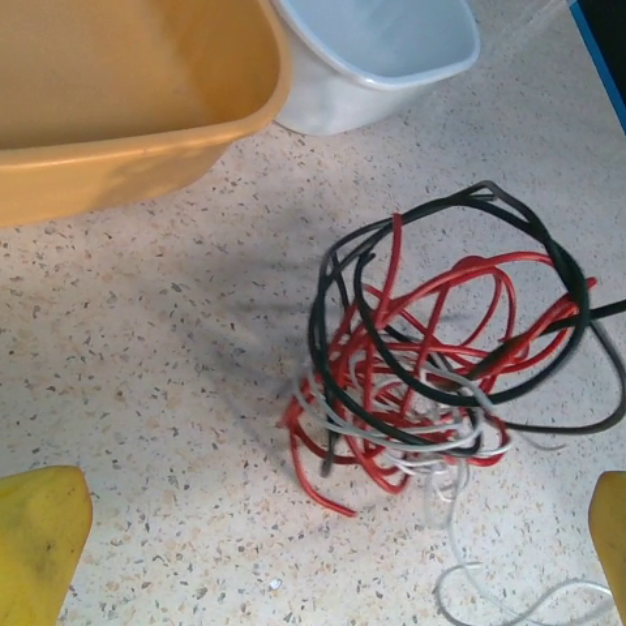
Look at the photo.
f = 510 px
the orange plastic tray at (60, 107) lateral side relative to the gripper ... left
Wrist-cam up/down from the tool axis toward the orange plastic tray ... up
